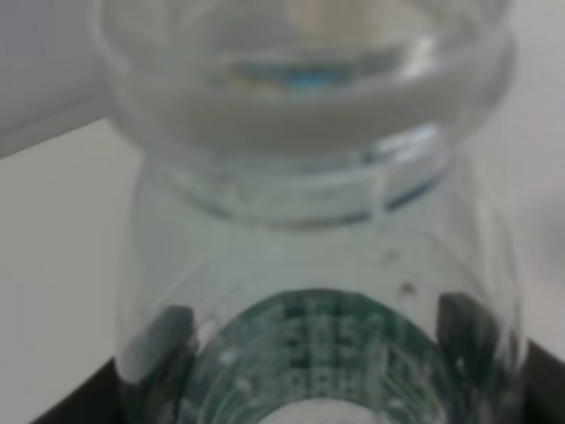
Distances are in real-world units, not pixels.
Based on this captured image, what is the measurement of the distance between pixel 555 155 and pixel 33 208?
293 millimetres

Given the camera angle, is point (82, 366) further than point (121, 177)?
No

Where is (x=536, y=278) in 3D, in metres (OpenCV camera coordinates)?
(0.117, 0.032, 0.249)

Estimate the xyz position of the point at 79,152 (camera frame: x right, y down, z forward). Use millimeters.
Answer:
(-118, -33, 316)

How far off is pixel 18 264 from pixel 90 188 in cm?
5.7

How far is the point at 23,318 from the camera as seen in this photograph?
8.98 inches

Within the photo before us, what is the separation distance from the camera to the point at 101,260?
9.97 inches

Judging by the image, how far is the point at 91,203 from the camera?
0.282 meters

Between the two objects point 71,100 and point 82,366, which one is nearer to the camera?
point 82,366

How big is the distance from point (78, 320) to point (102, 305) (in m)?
0.012

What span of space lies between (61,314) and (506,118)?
0.283m

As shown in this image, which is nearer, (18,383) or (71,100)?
(18,383)

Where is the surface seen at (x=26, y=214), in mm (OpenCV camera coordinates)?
(-130, 3, 277)

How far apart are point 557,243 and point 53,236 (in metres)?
0.247

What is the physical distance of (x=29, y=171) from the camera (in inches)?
11.90

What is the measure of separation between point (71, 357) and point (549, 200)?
24.6 centimetres

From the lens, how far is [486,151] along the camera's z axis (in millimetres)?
320

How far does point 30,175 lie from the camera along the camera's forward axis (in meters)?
0.300

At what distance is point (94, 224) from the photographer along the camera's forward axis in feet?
0.887

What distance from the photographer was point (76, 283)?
0.795 ft

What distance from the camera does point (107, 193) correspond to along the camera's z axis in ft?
0.945
